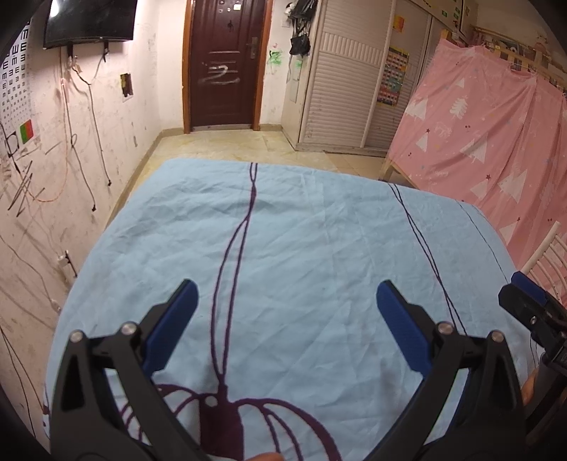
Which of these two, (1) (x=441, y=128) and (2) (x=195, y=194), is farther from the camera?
(1) (x=441, y=128)

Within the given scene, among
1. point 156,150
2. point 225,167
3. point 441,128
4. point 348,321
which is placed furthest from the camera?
point 156,150

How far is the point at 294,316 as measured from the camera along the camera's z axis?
14.5 cm

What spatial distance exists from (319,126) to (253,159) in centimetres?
72.6

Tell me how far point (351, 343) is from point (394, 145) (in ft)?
6.276

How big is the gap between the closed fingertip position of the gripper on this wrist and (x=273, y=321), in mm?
34

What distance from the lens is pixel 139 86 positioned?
4.183 feet

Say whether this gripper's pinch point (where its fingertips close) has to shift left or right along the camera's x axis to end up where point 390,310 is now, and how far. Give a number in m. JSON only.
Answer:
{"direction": "right", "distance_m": 0.051}

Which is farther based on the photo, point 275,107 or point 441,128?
point 275,107

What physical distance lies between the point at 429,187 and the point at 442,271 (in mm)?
1494

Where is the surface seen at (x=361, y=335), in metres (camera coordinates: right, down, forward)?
(0.054, 0.081, 0.137)

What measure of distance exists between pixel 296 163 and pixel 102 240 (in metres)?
1.870

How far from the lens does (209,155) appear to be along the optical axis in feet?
6.084

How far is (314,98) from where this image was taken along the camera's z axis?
5.753 ft

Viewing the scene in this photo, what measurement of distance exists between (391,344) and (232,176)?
246mm

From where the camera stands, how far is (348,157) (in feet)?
7.228

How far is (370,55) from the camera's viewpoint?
150.2 centimetres

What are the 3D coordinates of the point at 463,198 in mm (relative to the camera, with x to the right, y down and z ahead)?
(1168, -169, 1088)

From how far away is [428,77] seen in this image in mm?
1176

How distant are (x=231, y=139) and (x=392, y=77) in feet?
6.167

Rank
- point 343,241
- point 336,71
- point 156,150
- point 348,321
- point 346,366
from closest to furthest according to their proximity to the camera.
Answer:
point 346,366
point 348,321
point 343,241
point 336,71
point 156,150

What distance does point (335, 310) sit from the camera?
151 millimetres

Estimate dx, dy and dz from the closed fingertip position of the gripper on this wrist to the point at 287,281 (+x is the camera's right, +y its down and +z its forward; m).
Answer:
(0.001, 0.010, 0.035)

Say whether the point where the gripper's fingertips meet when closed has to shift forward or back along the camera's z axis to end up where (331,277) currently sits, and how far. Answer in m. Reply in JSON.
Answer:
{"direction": "forward", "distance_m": 0.044}

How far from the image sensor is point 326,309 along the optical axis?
0.152 m

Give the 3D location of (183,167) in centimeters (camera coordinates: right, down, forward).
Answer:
(-14.1, -7.7, 26.7)
